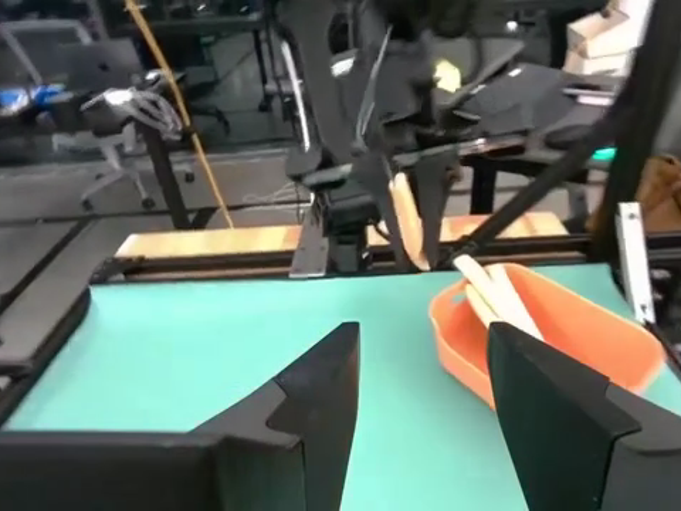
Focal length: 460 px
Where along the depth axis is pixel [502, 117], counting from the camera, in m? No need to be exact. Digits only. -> 0.31
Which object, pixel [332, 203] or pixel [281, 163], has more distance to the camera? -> pixel [281, 163]
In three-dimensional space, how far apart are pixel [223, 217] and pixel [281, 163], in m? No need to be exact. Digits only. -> 0.72
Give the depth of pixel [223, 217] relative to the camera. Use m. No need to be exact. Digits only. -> 2.62
